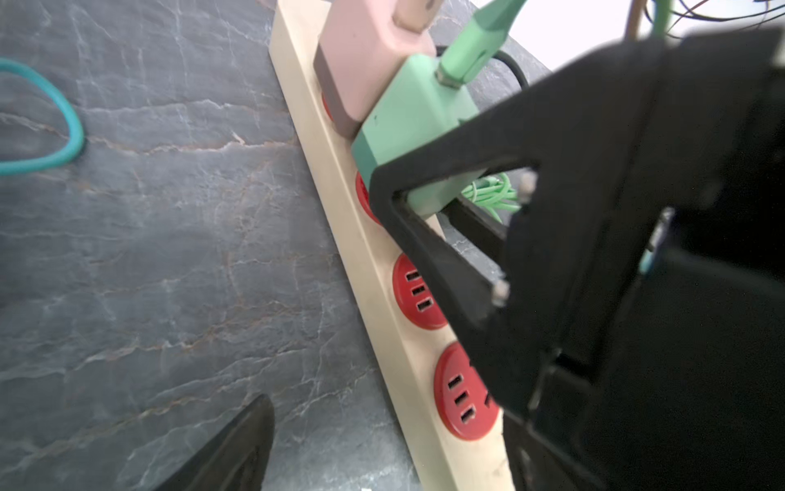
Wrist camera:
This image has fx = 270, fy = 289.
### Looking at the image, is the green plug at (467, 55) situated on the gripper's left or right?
Right.

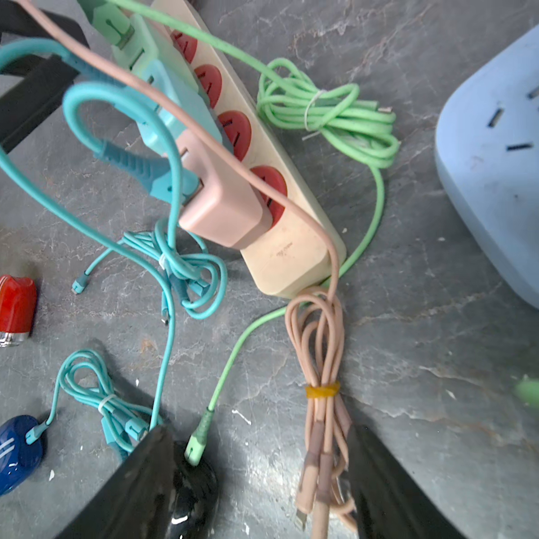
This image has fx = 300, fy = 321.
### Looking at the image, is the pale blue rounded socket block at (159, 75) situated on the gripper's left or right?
Left.

